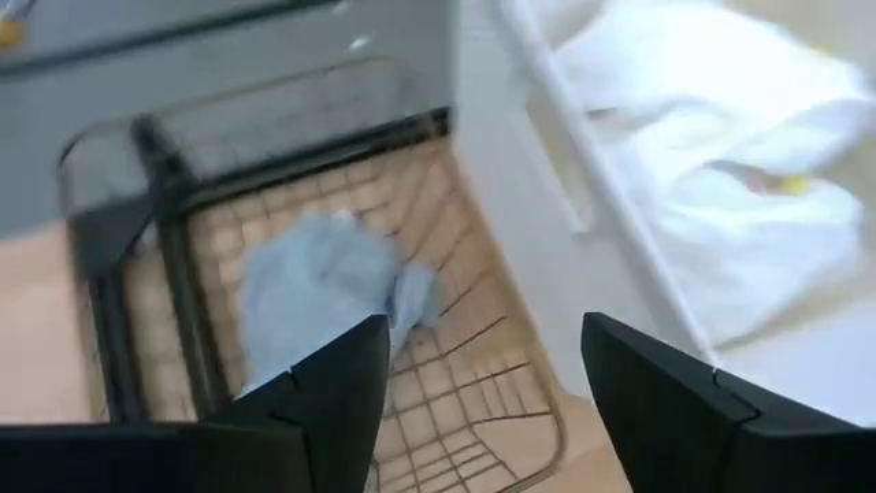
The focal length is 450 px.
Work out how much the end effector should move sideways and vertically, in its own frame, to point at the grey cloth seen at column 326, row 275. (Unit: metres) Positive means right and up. [-0.096, -0.074]
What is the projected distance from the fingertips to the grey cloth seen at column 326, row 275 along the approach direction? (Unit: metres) 0.205
